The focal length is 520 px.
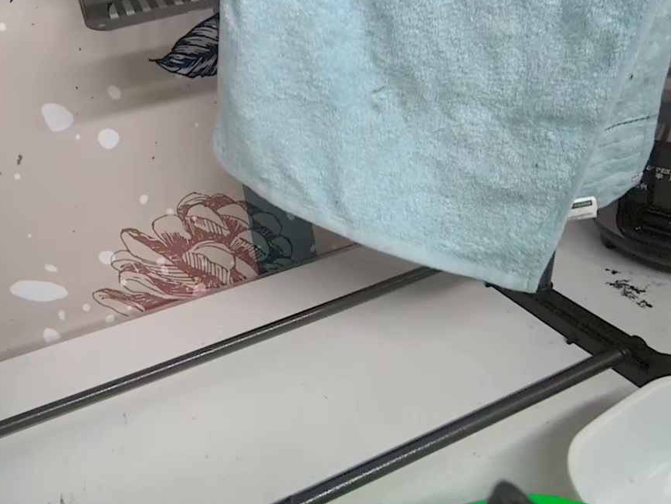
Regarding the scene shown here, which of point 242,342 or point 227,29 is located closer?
point 227,29

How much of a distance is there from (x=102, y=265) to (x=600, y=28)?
541 mm

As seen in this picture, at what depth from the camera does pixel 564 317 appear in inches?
22.33

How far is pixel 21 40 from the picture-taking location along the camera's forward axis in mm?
477

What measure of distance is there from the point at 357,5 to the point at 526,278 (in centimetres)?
23.5

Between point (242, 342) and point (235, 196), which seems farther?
point (235, 196)

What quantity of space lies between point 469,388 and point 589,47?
28.1 cm

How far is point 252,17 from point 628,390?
429 millimetres

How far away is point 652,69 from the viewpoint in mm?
378

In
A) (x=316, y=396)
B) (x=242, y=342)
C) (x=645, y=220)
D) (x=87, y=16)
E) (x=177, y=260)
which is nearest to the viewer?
(x=87, y=16)

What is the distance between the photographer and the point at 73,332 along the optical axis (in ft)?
2.056

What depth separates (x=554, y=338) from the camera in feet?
1.857

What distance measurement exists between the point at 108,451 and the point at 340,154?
0.323 meters

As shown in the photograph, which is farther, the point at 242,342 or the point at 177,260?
the point at 177,260

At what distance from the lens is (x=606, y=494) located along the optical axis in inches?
16.37

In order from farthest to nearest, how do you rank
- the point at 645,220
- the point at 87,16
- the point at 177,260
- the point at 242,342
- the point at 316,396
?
the point at 177,260 > the point at 645,220 > the point at 242,342 > the point at 316,396 > the point at 87,16

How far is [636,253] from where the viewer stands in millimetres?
639

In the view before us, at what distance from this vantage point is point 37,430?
46.9cm

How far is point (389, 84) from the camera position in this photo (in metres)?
0.419

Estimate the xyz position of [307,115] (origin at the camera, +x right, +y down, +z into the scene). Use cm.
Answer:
(-2.6, -10.7, 43.2)

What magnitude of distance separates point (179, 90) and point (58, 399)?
347 millimetres

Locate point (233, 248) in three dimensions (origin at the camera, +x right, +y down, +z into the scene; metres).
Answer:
(-0.141, -0.005, 0.691)

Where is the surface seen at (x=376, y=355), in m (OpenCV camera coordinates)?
(0.034, 0.095, 0.550)
